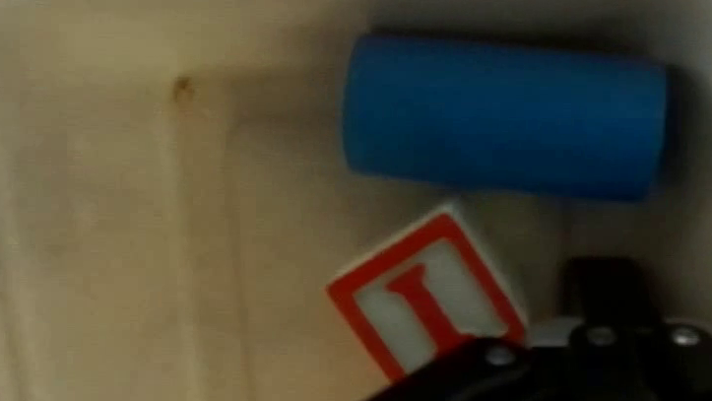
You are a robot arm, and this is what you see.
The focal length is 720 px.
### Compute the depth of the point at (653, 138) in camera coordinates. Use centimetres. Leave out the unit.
13.4

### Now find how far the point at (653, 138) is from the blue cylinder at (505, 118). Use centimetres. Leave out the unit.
2.9

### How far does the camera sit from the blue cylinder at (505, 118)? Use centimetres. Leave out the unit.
14.3

